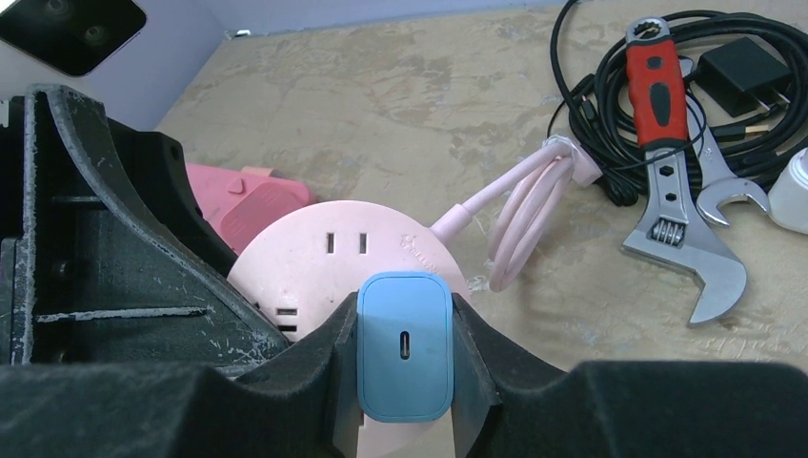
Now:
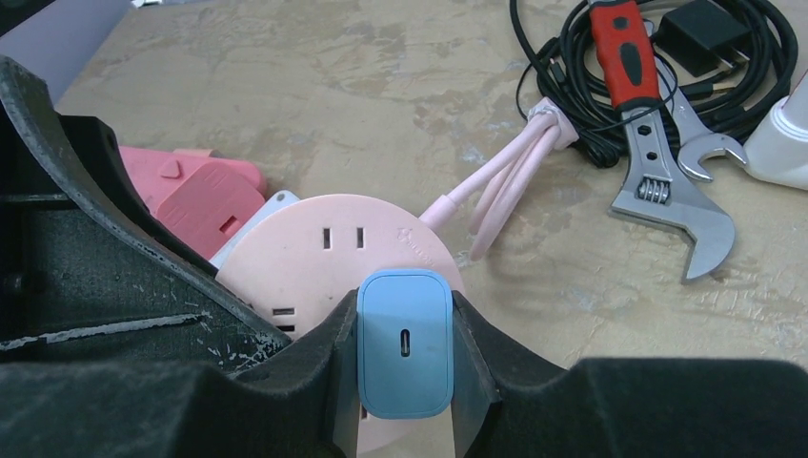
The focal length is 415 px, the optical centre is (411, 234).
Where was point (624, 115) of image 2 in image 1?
[648, 155]
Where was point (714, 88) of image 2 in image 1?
[746, 131]
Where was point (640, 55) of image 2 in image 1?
[671, 96]
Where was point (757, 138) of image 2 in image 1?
[780, 186]
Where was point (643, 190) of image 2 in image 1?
[657, 230]
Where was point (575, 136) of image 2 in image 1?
[598, 173]
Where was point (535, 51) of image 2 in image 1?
[570, 87]
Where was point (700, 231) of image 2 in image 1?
[709, 276]
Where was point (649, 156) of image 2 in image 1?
[668, 197]
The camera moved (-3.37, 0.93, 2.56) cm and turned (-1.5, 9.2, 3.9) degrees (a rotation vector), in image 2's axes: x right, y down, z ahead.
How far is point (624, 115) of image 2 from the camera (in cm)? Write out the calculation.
Match in image 1: (648, 155)
Lens distortion: small
Without the rotation = (648, 155) rotated by (1.5, -9.2, -3.9) degrees = (562, 137)
Disparity in x = 562 - 624 = -62 px
Pixels from centre = 562 - 411 = 151 px
Depth = (focal length * move right - pixels from centre * move ahead) / disparity = (415 * (-3.37) - 151 * 2.56) / (-62) = (-1398.55 - 386.56) / (-62) = -1785.11 / (-62) = 28.8 cm
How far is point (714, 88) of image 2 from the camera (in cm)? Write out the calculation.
Match in image 1: (746, 131)
Lens distortion: small
Without the rotation = (746, 131) rotated by (1.5, -9.2, -3.9) degrees = (643, 112)
Disparity in x = 643 - 714 = -71 px
Pixels from centre = 643 - 411 = 232 px
Depth = (focal length * move right - pixels from centre * move ahead) / disparity = (415 * (-3.37) - 232 * 2.56) / (-71) = (-1398.55 - 593.92) / (-71) = -1992.47 / (-71) = 28.1 cm
